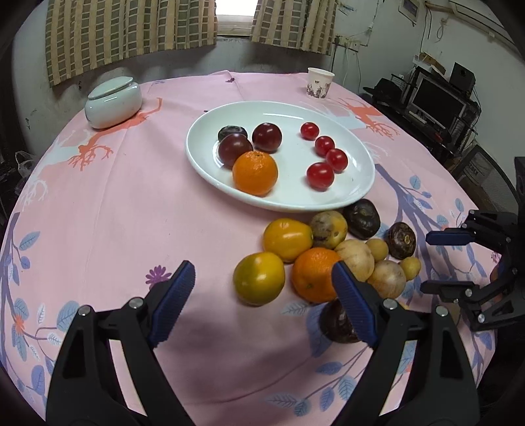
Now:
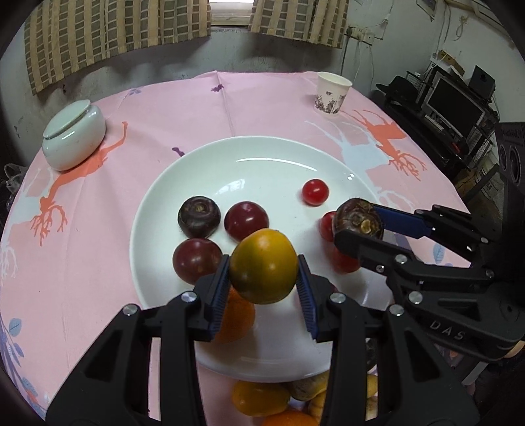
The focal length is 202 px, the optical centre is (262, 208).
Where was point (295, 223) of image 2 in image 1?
[298, 147]
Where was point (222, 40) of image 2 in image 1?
[226, 49]
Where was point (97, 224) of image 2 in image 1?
[144, 149]
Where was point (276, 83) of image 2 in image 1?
[276, 79]
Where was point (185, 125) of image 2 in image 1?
[210, 100]
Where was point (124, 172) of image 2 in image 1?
[165, 123]
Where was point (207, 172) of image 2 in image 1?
[234, 119]
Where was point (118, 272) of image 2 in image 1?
[164, 172]
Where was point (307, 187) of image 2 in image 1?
[304, 127]
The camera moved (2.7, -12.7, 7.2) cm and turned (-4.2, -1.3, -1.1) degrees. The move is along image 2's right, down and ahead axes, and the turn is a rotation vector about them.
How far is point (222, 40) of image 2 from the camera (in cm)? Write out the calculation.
In image 1: (226, 49)
Lens distortion: too large to triangulate
Depth ≈ 66.0 cm
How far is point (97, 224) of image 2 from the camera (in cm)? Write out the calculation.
In image 1: (144, 149)
Lens distortion: too large to triangulate
Depth ≈ 17.7 cm
